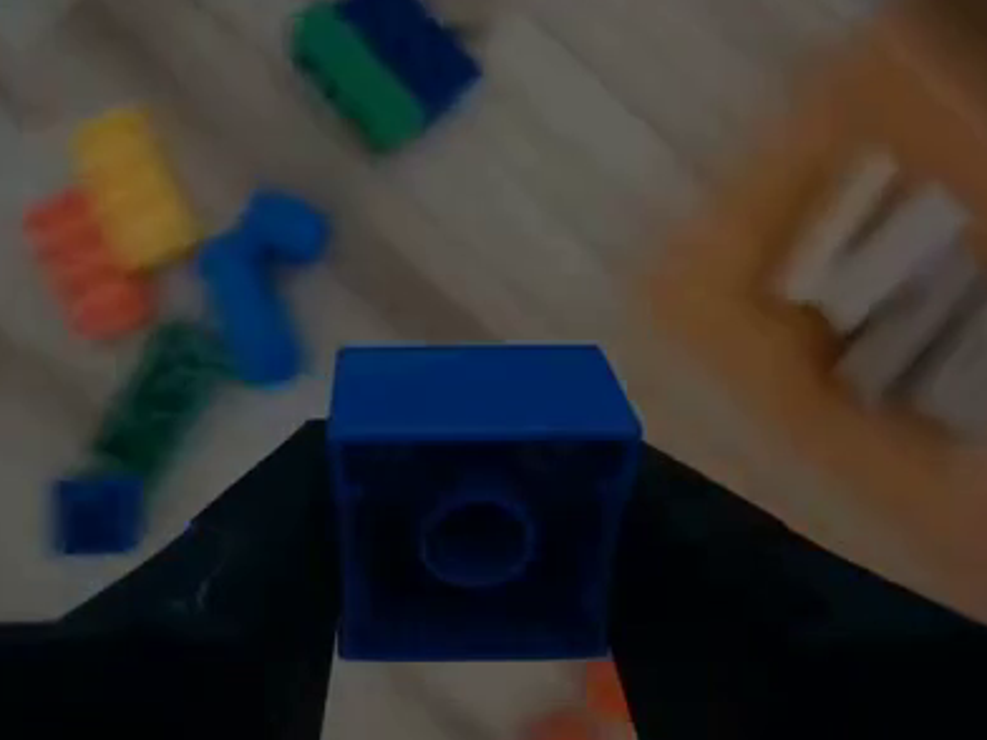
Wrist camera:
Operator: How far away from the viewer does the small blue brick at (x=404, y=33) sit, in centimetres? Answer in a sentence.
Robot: Looking through the camera, the small blue brick at (x=404, y=33) is about 33.6 centimetres away.
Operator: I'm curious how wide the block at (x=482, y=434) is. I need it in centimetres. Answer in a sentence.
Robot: To fit around the block at (x=482, y=434), the fingers should spread 3.1 centimetres.
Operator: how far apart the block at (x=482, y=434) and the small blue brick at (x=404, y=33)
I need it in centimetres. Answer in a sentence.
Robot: Between the block at (x=482, y=434) and the small blue brick at (x=404, y=33), the distance is 28.5 centimetres.
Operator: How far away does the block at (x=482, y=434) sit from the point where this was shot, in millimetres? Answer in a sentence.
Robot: The block at (x=482, y=434) lies at roughly 81 millimetres from the camera.
